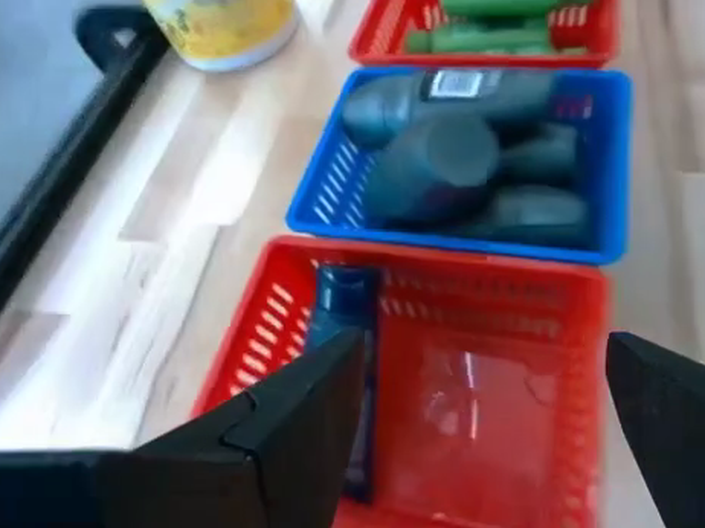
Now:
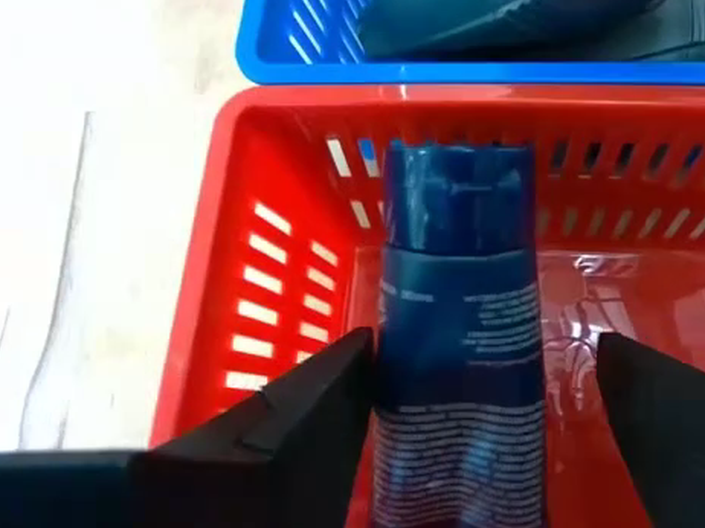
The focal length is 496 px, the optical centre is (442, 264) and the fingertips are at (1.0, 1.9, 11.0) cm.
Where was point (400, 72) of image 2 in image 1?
[355, 232]
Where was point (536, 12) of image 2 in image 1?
[415, 211]
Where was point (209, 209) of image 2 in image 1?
[253, 286]
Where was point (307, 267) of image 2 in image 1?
[296, 319]
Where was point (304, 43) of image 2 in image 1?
[323, 210]
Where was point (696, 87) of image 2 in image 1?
[472, 251]
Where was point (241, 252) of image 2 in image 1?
[264, 306]
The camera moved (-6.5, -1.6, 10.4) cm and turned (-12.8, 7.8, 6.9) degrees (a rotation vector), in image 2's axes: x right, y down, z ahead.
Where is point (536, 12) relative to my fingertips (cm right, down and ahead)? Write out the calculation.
In image 1: (415, 211)
Lens distortion: small
Corrected for the turn = (415, 211) rotated by (12.8, -7.8, -6.9) degrees = (329, 100)
Shift in x = 329 − 536 = -207 px
Pixels from centre = 329 − 442 = -113 px
Depth = (focal length × move right − pixels from centre × move ahead) ÷ shift = (496 × (-6.5) − (-113) × 10.4) ÷ (-207) = (-3224 − (-1175.2)) ÷ (-207) = -2048.8 ÷ (-207) = 9.9 cm
Right of the camera = (x − centre x) × depth ÷ focal length = (536 − 442) × 9.9 ÷ 496 = 1.9 cm
Down from the camera = (y − centre y) × depth ÷ focal length = (12 − 264) × 9.9 ÷ 496 = -5.0 cm
Offset = (right, down, depth) − fingertips = (1.9, -5.0, 9.9) − (1.0, 1.9, 11.0) = (0.9, -6.9, -1.1) cm
Between the fingers? no
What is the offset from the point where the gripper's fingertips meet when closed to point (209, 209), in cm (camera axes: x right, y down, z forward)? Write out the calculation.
In image 1: (253, 286)
Lens distortion: too large to triangulate
Depth ≈ 9.3 cm
Right of the camera = (x − centre x) × depth ÷ focal length = (209 − 442) × 9.3 ÷ 496 = -4.4 cm
Down from the camera = (y − centre y) × depth ÷ focal length = (209 − 264) × 9.3 ÷ 496 = -1.0 cm
Offset = (right, down, depth) − fingertips = (-4.4, -1.0, 9.3) − (1.0, 1.9, 11.0) = (-5.4, -2.9, -1.7) cm
Between the fingers? no
